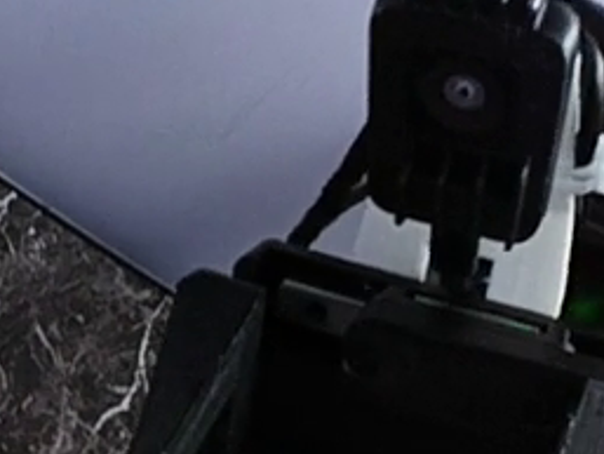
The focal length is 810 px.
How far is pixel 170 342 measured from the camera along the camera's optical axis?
0.166 metres

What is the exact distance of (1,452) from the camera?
50.1cm

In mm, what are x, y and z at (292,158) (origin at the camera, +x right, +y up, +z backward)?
(-9, 63, -748)

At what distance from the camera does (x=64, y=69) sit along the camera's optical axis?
2.477 feet

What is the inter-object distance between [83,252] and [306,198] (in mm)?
214

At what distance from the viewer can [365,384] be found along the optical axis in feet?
0.592

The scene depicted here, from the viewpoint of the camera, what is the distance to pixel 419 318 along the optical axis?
0.585 ft

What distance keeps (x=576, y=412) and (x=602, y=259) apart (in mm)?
136

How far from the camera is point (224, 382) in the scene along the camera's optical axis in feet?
0.541

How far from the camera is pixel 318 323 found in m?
0.188

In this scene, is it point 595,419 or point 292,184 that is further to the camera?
point 292,184

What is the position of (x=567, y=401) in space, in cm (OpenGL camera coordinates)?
(5.6, -3.8, -16.4)

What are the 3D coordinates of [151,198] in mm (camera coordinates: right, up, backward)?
(-149, 27, -792)

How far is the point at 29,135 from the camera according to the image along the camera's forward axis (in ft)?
2.596

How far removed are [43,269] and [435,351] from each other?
1.847 ft

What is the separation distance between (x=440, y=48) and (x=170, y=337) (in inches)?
3.19

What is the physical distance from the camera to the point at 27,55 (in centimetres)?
75.7

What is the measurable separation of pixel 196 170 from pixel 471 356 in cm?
62.4

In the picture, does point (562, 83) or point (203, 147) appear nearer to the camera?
point (562, 83)

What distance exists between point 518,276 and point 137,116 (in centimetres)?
60.0
